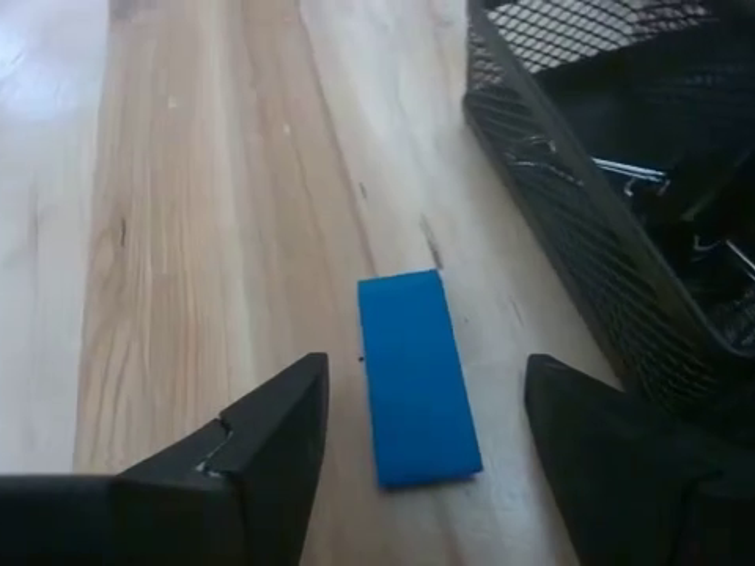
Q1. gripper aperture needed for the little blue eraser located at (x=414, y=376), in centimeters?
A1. 2.0 centimeters

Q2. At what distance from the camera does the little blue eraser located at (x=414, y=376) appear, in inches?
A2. 4.3 inches

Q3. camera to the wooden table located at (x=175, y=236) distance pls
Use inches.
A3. 5.6 inches

